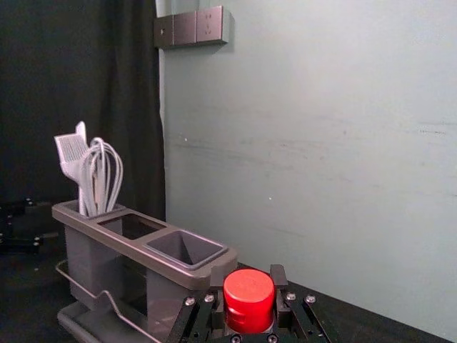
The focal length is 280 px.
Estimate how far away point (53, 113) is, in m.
0.785
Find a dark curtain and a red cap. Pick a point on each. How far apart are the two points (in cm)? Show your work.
Dark curtain: pixel (79, 92), depth ≈ 81.1 cm
Red cap: pixel (248, 292), depth ≈ 13.4 cm
Difference in the image plane ≈ 52.7 cm
Depth difference = 81.1 - 13.4 = 67.7 cm
Distance = √(difference in the image plane² + depth difference²) = √(52.7² + 67.7²) = 85.8 cm
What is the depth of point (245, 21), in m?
0.755
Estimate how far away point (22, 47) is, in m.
0.708
